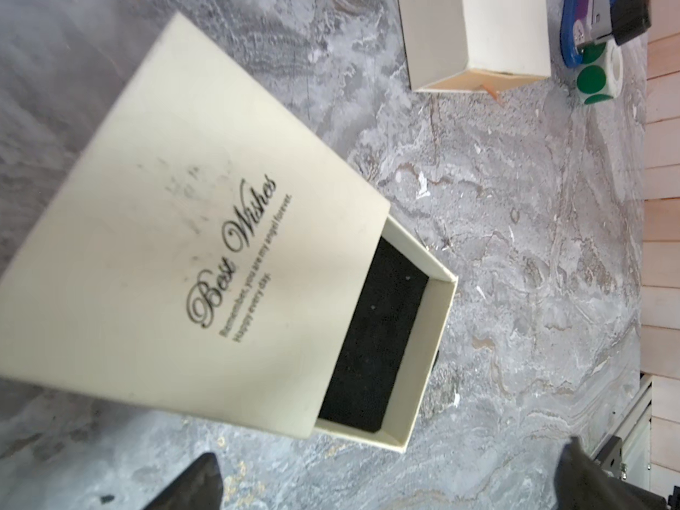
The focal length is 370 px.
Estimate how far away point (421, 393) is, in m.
0.154
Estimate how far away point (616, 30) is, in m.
0.290
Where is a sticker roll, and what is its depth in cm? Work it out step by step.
Pixel: (600, 73)
Opposite edges: (575, 76), (623, 67)
Size in the image = sqrt((623 - 575)^2 + (76 - 67)^2) = 49 px
Physical size ≈ 4.7 cm
Depth = focal length * physical size / size in the image = 370 * 4.7 / 49 = 35.5 cm
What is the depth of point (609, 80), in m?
0.326
